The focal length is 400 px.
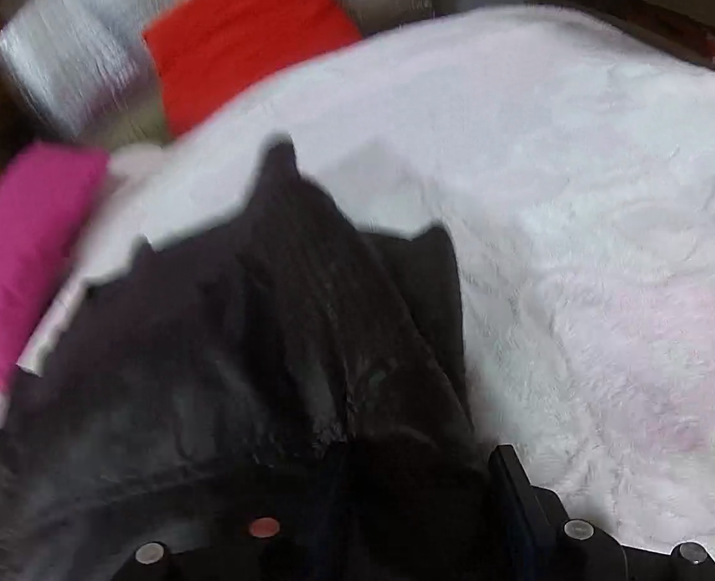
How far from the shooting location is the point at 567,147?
193 mm

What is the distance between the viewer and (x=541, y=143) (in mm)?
203

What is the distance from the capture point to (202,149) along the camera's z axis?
0.447 metres

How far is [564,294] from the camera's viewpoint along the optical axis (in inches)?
5.68

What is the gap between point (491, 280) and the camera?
163mm

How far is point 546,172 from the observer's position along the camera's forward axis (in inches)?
7.40

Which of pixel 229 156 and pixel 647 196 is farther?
pixel 229 156

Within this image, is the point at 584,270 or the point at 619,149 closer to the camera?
the point at 584,270

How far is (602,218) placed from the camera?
15.7cm

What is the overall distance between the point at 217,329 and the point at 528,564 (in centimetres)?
13.3

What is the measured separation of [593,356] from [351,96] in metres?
0.318

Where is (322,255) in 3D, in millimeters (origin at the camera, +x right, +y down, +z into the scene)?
(-14, -14, 153)

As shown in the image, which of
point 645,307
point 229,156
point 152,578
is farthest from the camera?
point 229,156

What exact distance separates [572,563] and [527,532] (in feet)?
0.041

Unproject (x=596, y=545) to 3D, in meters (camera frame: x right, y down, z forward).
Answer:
(0.046, 0.049, 0.055)

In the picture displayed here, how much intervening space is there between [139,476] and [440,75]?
13.82 inches

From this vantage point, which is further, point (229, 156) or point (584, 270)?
point (229, 156)

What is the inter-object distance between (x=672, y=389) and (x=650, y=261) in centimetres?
5.9

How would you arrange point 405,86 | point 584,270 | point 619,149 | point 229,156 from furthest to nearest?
point 229,156 → point 405,86 → point 619,149 → point 584,270

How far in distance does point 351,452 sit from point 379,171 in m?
0.183

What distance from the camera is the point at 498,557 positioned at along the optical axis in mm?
79

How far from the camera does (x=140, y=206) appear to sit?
0.437 metres

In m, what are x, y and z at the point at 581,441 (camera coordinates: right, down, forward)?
(0.075, 0.049, 0.110)
